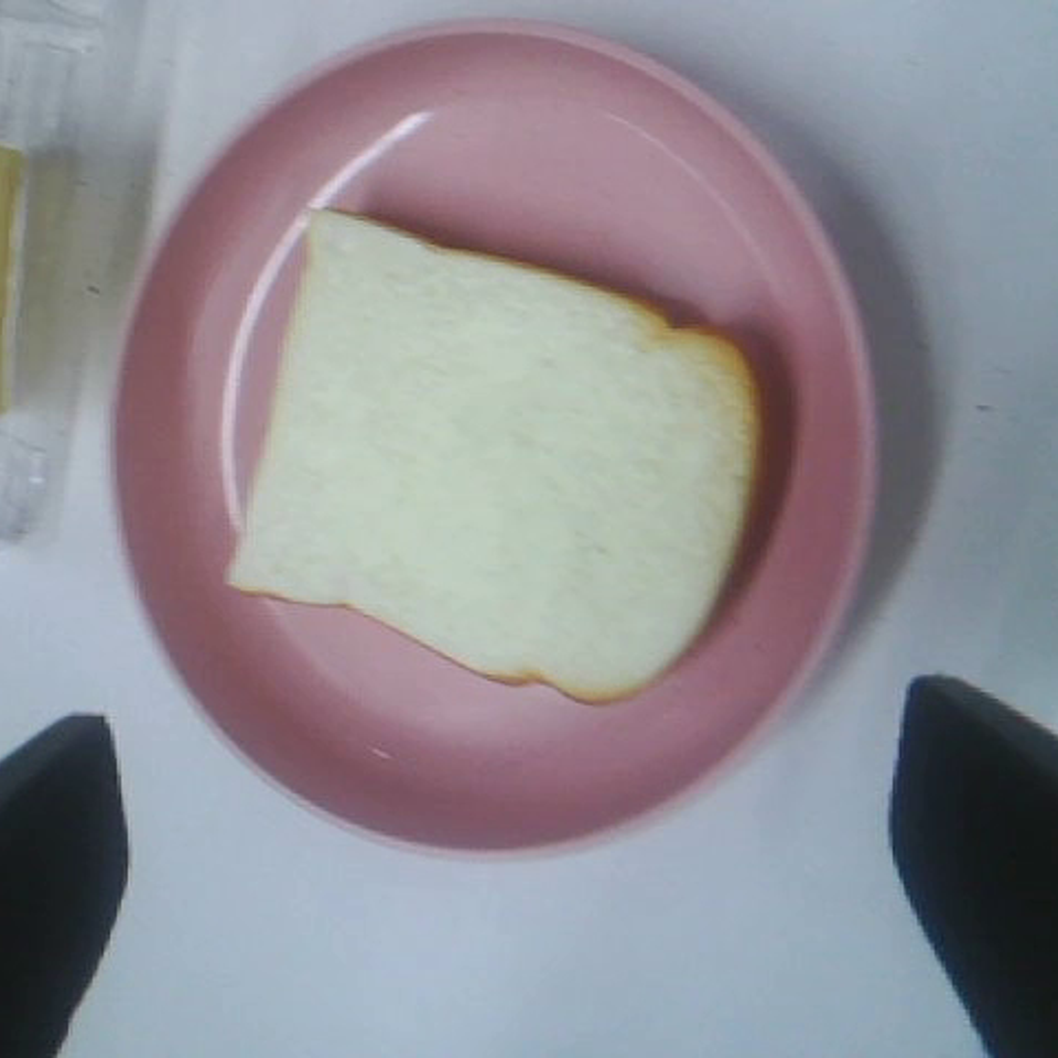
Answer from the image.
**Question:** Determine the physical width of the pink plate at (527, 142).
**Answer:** 20.2 cm

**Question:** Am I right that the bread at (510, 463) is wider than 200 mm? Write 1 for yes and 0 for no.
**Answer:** 0

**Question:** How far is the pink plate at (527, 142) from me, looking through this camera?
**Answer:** 27.8 cm

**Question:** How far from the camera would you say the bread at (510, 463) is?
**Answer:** 26.7 cm

